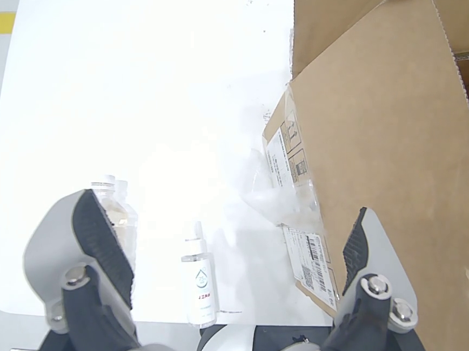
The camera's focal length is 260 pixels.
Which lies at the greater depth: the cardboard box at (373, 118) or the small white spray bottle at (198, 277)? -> The small white spray bottle
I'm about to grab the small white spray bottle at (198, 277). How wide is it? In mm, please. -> 40 millimetres
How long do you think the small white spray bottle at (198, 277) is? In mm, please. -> 137 millimetres
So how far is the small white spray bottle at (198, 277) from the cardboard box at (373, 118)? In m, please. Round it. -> 0.27 metres
